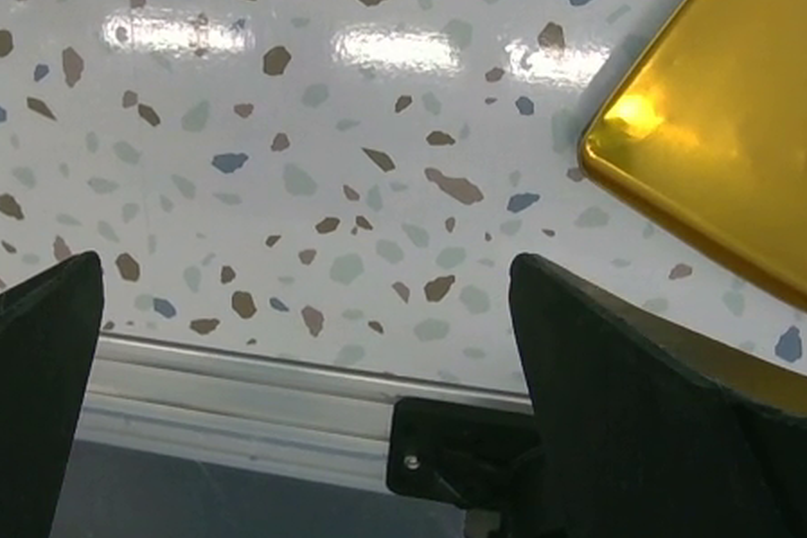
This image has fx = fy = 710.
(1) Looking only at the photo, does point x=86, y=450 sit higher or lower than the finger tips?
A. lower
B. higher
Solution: A
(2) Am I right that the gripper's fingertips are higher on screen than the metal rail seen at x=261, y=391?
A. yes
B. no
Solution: A
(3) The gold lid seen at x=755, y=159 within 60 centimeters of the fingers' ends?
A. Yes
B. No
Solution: A
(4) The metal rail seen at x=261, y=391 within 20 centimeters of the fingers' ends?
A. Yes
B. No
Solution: B
